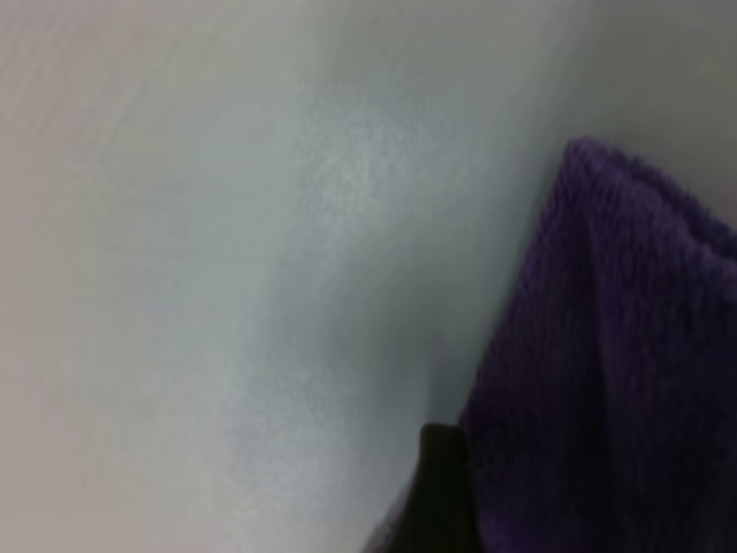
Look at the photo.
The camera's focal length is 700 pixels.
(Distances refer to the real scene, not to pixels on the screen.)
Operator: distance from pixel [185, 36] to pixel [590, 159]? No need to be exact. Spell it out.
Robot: seven centimetres
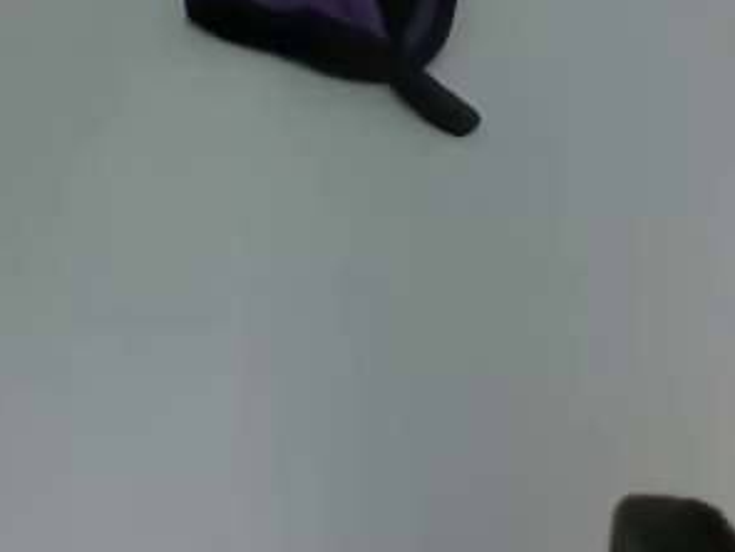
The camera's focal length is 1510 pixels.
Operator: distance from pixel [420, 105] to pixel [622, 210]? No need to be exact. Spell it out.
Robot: eight centimetres
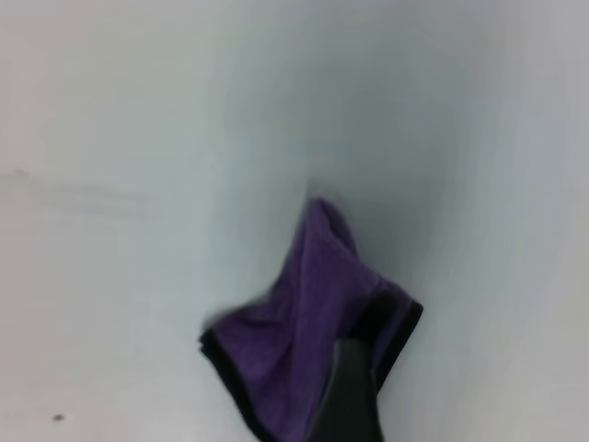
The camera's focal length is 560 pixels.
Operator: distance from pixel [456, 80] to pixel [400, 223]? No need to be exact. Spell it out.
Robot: eight centimetres
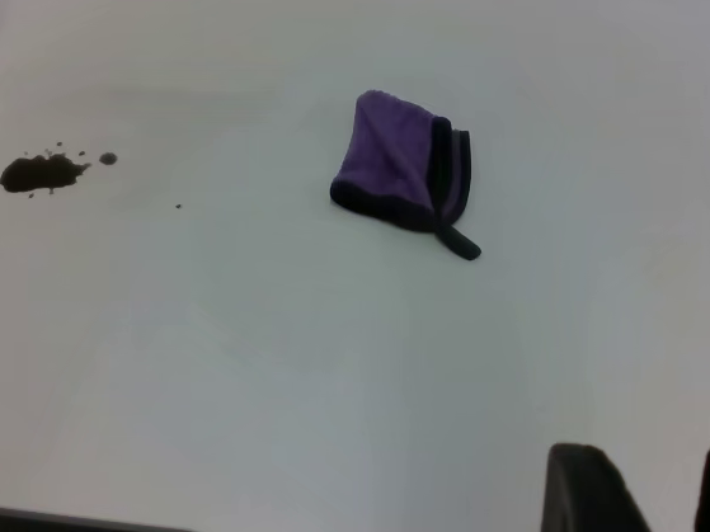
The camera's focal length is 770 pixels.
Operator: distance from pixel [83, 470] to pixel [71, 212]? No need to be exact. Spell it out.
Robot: twenty-one centimetres
